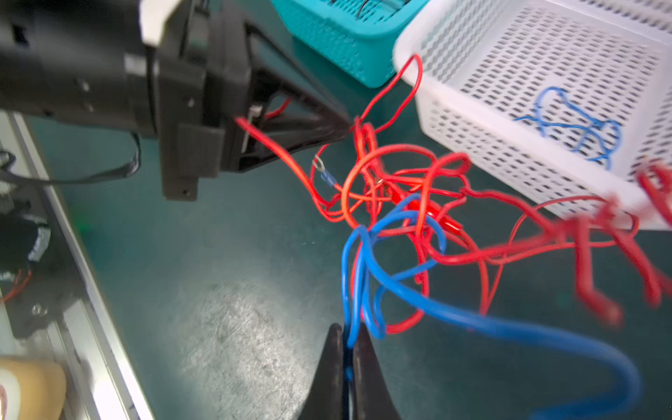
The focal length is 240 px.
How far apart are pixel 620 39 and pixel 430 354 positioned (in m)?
0.441

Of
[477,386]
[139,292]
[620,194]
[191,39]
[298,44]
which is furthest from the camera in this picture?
[298,44]

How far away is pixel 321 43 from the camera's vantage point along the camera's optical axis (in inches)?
12.59

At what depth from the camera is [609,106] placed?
0.275 meters

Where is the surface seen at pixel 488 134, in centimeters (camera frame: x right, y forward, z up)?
(11.8, 19.9, 5.3)

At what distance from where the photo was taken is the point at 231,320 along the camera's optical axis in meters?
0.241

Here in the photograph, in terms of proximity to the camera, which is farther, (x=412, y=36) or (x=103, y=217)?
(x=103, y=217)

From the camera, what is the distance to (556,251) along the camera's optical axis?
0.230 m

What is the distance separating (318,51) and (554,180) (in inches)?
12.94

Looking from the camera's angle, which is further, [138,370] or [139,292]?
[139,292]

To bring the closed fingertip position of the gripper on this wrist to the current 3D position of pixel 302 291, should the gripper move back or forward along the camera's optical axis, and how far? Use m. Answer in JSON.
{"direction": "forward", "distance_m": 0.149}

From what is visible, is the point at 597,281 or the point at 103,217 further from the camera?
the point at 103,217

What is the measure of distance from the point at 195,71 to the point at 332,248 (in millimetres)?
200

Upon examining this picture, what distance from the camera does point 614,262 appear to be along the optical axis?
0.222 meters

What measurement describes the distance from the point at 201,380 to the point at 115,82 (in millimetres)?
250

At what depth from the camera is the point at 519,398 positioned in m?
0.194

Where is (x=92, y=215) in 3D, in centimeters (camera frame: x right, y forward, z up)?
(-33.1, 30.4, -1.6)

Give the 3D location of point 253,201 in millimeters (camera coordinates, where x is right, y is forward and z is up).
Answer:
(-115, 286, 1)

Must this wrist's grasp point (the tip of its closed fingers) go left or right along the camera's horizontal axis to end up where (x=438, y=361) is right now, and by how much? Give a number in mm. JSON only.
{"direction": "right", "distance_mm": 81}

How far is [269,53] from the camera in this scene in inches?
4.74

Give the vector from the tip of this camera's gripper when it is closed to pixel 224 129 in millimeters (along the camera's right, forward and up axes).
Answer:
(-53, 7, 80)

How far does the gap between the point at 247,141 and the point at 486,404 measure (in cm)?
26.3

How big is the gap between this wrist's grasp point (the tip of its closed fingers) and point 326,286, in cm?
15.2

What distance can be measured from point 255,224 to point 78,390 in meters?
0.224

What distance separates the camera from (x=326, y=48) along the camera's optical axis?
32.1cm

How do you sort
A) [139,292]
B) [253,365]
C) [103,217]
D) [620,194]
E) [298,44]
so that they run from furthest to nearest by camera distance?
[298,44] → [103,217] → [139,292] → [253,365] → [620,194]

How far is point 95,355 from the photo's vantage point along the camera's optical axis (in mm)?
244
